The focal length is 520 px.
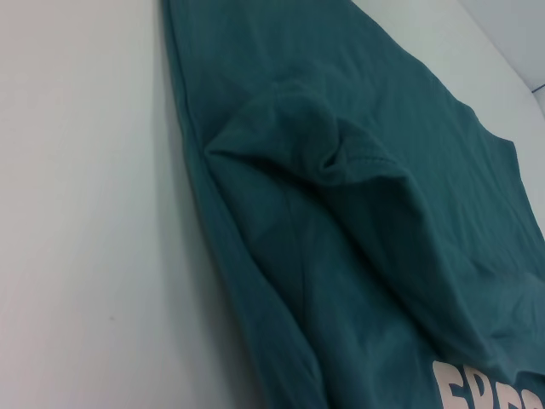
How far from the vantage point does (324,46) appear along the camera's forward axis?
0.38 meters

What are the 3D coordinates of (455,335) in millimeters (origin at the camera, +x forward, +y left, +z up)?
(279, -100, -68)

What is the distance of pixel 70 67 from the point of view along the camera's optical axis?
0.20 meters

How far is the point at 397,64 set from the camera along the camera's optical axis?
485 mm

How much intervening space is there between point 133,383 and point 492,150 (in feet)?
1.75

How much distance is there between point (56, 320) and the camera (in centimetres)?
15.3

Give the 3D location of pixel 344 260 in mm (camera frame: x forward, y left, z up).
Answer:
(264, -39, -27)

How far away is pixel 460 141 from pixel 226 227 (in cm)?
37.9

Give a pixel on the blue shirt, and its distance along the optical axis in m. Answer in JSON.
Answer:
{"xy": [341, 213], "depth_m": 0.270}

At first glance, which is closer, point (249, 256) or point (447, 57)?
point (249, 256)

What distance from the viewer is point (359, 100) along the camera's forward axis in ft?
1.27

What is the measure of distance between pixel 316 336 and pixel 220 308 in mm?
44

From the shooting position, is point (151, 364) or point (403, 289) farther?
point (403, 289)

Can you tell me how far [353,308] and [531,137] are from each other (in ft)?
2.28

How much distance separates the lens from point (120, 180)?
0.19m

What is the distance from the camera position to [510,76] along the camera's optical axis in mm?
930

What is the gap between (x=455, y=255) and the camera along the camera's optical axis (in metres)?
0.37
